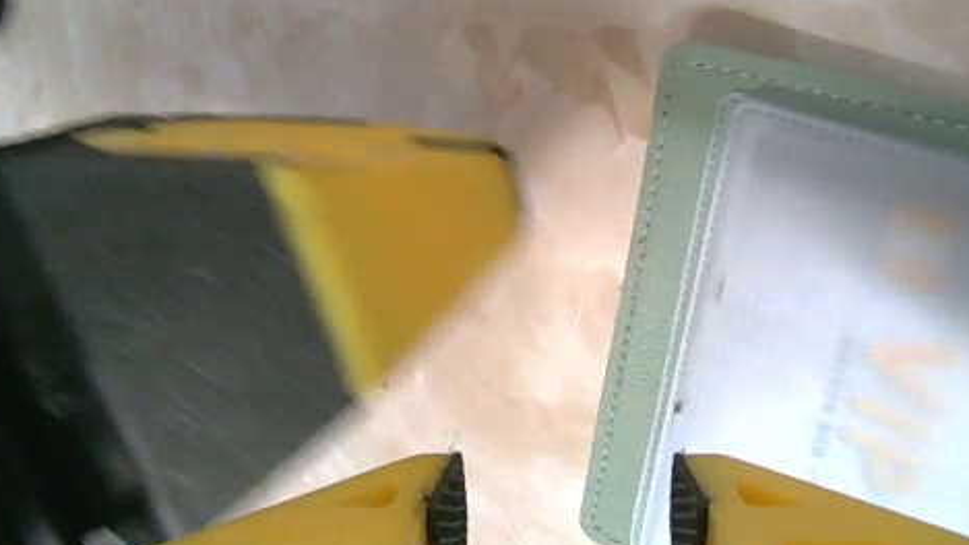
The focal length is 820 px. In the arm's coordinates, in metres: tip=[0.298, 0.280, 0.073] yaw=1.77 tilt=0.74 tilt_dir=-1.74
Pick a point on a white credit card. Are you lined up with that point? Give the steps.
White credit card: at (910, 323)
Going straight down, the gripper lands at: (801, 336)
Offset right in the image ≈ 0.018 m
Offset up in the image ≈ 0.007 m
Image right, in the arm's axes = (cos(yaw), sin(yaw)) = (cos(1.77), sin(1.77)) = (-0.198, 0.980)
Image up, in the arm's axes = (-sin(yaw), cos(yaw)) = (-0.980, -0.198)
Move = offset right × image right + offset up × image up = 0.018 × (-0.198, 0.980) + 0.007 × (-0.980, -0.198) = (-0.010, 0.016) m
Target = tip + move = (0.298, 0.280) + (-0.010, 0.016) = (0.288, 0.296) m
Distance to move = √((-0.010)² + 0.016²) = 0.019 m
Lined up (within 0.02 m)? 0.019 < 0.02, so yes
